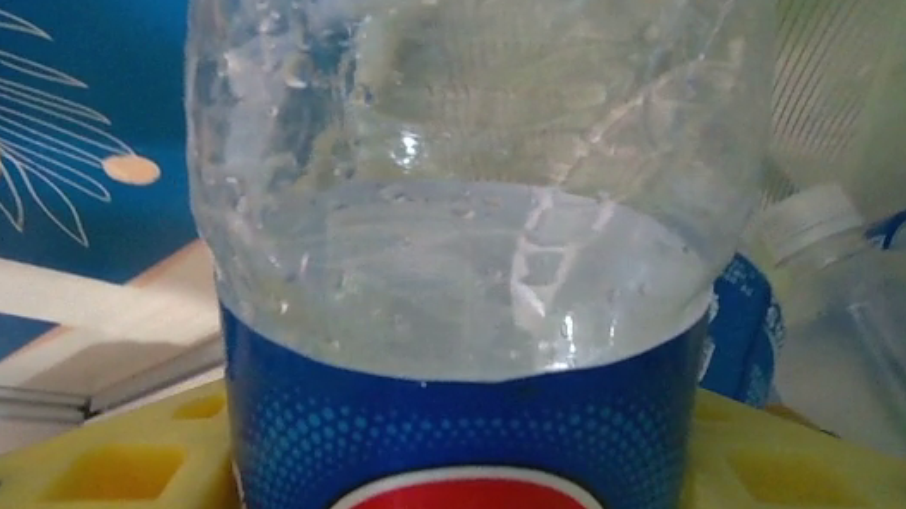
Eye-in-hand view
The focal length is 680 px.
1. Which would a lidar pulse from the camera bounce back from sooner: the white cap near <820, 212> or the blue-capped Pepsi bottle near <454, 408>?
the blue-capped Pepsi bottle
2. If this photo were printed on thin paper and viewed from the front, which side would the white cap near <820, 212> be on, left or right?
right
3. If some code reports x(the white cap near <820, 212>) > x(the blue-capped Pepsi bottle near <454, 408>) for this photo, which way across the image, left or right, does its x-axis run?
right
4. Which would a tape measure from the camera show a smaller reading for, the white cap near <820, 212> or the blue-capped Pepsi bottle near <454, 408>?
the blue-capped Pepsi bottle
